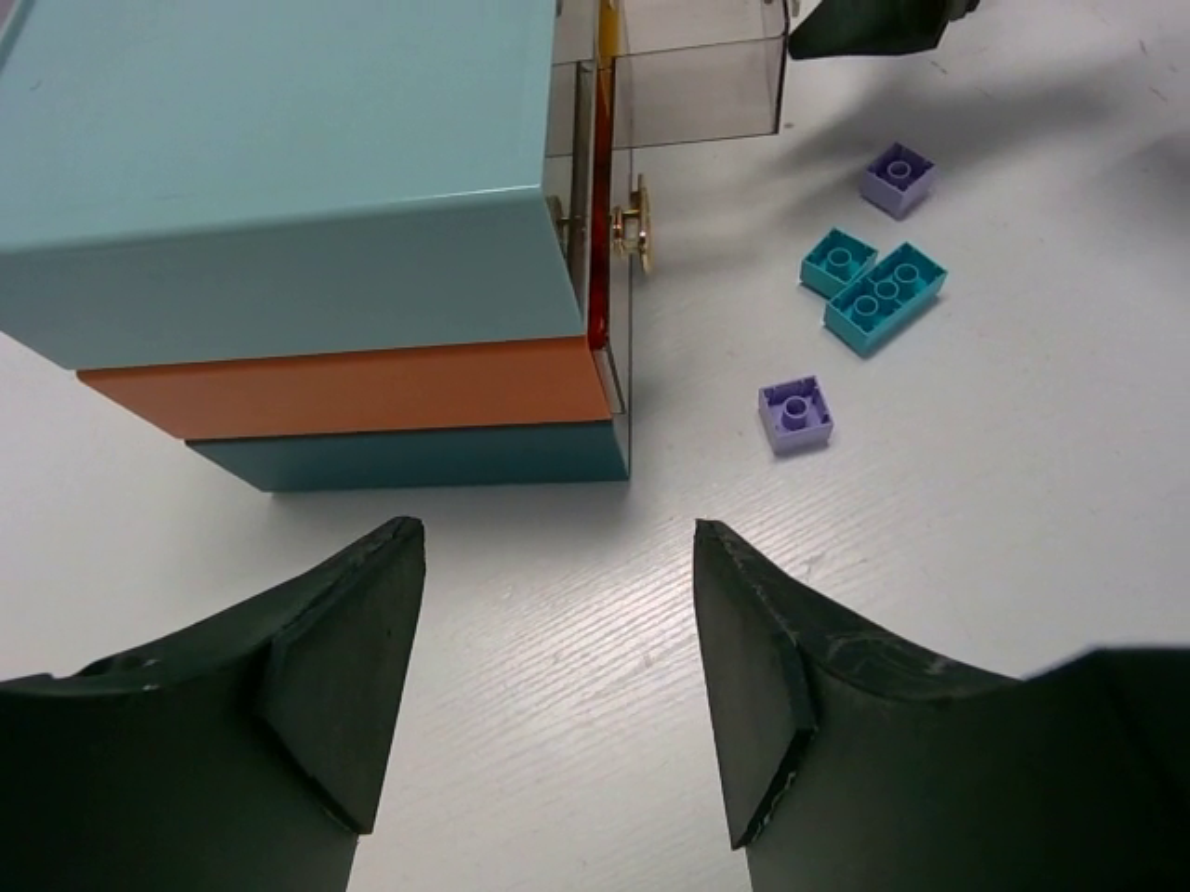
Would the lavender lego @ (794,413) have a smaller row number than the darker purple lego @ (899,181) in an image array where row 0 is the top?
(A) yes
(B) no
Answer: (B)
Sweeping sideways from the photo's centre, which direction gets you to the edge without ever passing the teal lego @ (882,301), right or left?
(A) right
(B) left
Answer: (B)
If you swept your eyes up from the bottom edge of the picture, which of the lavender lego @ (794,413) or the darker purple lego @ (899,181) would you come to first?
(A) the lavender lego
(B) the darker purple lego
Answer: (A)
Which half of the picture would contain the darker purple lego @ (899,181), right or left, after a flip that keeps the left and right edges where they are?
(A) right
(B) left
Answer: (A)
